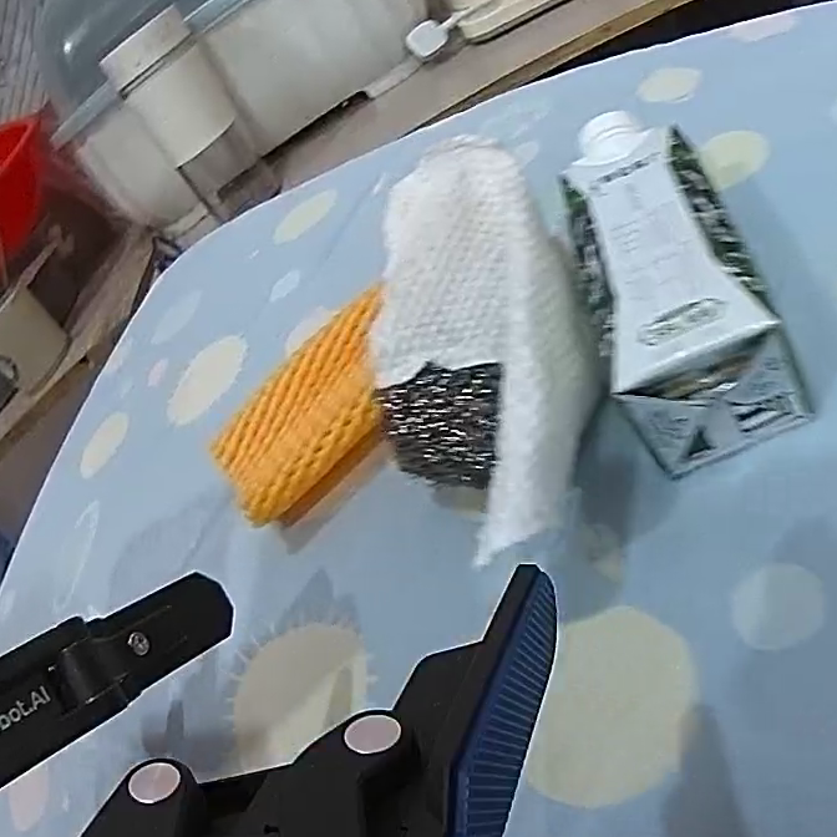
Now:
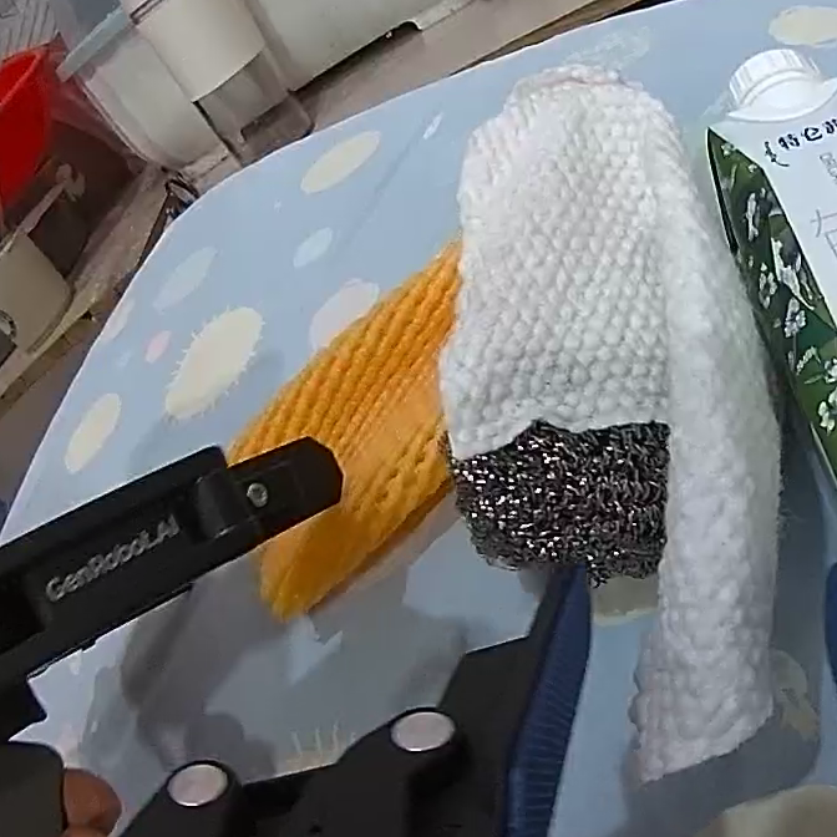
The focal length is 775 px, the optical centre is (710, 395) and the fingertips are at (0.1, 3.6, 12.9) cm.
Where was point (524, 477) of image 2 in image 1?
[422, 402]
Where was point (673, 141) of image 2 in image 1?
[519, 184]
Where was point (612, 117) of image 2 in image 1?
[485, 170]
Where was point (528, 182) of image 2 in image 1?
[427, 216]
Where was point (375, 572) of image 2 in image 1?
[329, 494]
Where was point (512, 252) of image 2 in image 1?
[416, 262]
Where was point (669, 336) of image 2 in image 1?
[509, 308]
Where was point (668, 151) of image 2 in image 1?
[515, 191]
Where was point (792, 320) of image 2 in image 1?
[594, 294]
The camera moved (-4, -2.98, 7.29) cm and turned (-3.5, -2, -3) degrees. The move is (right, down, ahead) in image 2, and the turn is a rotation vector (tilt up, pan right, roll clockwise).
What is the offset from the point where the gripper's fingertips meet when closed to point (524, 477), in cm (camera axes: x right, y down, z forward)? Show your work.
Match in image 1: (422, 402)
Lens distortion: small
With the camera's turn undone = (422, 402) rotated by (3.5, 2, 3) degrees = (453, 341)
Disparity in y = 341 - 477 = -136 px
Pixels from centre = 341 - 395 = -54 px
Depth = (focal length * move down - pixels from centre * move ahead) / disparity = (775 * (-2.98) - (-54) * 7.29) / (-136) = (-2309.5 - (-393.66)) / (-136) = -1915.84 / (-136) = 14.1 cm
Right of the camera = (x - centre x) * depth / focal length = (524 - 710) * 14.1 / 775 = -3.4 cm
Down from the camera = (y - centre y) * depth / focal length = (477 - 395) * 14.1 / 775 = 1.5 cm
From the fingertips = (right, down, depth) - fingertips = (-3.4, 1.5, 14.1) - (0.1, 3.6, 12.9) = (-3.5, -2.1, 1.2) cm
Is that point where the fingertips would close? no
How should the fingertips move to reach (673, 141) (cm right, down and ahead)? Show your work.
Match in image 1: (519, 184)
Lens distortion: too large to triangulate
Depth by eye ≈ 15.6 cm
Right of the camera ≈ -0.8 cm
Down from the camera ≈ -5.3 cm
From the fingertips = (right, down, depth) - fingertips = (-0.8, -5.3, 15.6) - (0.1, 3.6, 12.9) = (-0.9, -8.9, 2.7) cm
Is that point where the fingertips would close? no
